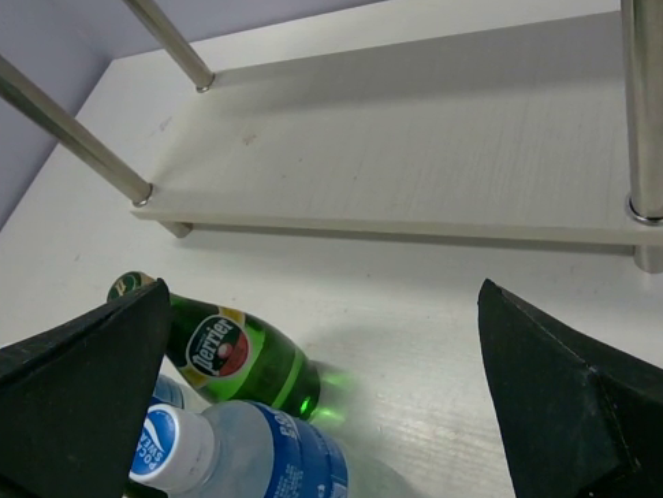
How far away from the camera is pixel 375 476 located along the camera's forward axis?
1.053 ft

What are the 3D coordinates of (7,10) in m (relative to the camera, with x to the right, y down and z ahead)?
(-0.494, -0.364, 0.807)

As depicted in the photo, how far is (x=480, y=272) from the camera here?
0.41m

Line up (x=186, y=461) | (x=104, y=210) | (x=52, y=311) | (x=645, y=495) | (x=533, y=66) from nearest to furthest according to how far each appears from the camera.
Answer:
(x=645, y=495)
(x=186, y=461)
(x=533, y=66)
(x=52, y=311)
(x=104, y=210)

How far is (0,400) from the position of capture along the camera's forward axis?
0.08m

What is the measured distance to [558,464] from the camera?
9.2 cm

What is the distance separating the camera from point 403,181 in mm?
410

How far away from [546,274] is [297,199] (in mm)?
205

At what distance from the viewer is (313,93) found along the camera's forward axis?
517 millimetres

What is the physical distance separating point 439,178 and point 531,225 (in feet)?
0.26

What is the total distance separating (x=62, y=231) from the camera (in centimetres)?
72.7

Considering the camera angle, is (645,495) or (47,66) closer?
(645,495)

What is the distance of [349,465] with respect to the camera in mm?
290

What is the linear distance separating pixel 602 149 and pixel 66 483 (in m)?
0.35

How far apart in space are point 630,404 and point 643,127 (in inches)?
9.01

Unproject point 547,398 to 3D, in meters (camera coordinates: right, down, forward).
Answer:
(0.039, 0.027, 0.096)

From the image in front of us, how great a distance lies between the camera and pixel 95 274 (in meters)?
0.64

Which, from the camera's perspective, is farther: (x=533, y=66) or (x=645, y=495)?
(x=533, y=66)

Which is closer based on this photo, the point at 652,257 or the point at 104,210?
the point at 652,257

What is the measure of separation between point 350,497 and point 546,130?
0.886ft

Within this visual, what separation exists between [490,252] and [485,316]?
0.958 feet

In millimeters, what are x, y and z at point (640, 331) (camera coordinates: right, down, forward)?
(199, 53, 341)

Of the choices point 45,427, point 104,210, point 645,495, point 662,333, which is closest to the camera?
point 645,495
